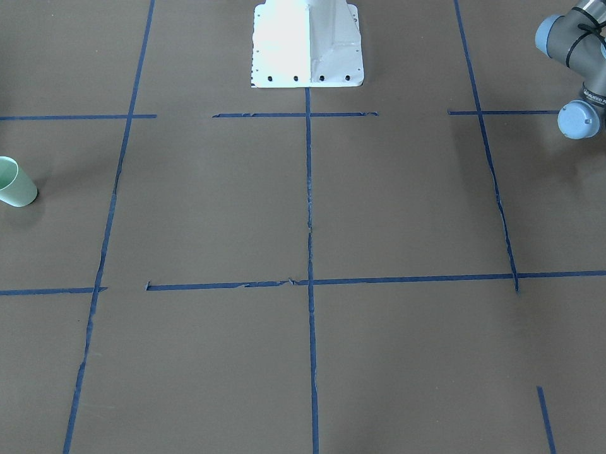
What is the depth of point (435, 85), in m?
1.057
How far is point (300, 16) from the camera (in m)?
0.922
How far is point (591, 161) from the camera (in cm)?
97.6
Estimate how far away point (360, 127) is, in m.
0.987
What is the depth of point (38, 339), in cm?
77.5
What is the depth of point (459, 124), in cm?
100.9
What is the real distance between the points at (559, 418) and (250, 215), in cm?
67.9
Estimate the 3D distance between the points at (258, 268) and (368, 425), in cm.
34.7
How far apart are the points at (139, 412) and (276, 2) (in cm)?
85.0
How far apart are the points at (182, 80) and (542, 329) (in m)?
0.944
